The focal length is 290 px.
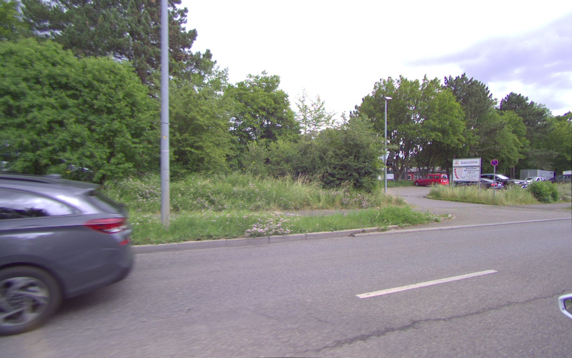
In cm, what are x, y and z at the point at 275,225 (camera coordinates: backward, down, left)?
(-722, 106, 31)

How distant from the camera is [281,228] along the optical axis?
722cm

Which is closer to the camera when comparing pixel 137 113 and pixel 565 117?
pixel 137 113

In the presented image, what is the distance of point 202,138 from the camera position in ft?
42.5

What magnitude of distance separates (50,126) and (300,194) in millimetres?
9969

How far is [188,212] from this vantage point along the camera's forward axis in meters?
3.70

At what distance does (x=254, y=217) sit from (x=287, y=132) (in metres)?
22.4

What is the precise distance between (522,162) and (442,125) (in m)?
33.4

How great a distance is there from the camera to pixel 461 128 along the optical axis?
3873 centimetres

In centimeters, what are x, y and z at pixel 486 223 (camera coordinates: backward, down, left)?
(-1064, 146, -718)

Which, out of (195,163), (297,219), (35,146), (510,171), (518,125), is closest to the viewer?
(297,219)

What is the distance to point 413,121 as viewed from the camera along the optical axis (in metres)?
37.4

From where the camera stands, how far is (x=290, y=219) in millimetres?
7898

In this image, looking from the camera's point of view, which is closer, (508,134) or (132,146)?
(132,146)

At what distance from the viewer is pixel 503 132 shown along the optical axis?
42.9 metres

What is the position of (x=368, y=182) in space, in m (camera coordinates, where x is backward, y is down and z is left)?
(-15.92, 0.05, -4.35)

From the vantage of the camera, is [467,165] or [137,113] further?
[467,165]

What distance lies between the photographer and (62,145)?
9987mm

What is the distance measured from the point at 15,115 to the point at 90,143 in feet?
8.80

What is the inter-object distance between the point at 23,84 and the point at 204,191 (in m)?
6.49

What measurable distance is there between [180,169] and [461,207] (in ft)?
48.5

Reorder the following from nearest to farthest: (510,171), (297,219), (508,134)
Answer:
(297,219) < (508,134) < (510,171)

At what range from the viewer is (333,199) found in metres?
14.3
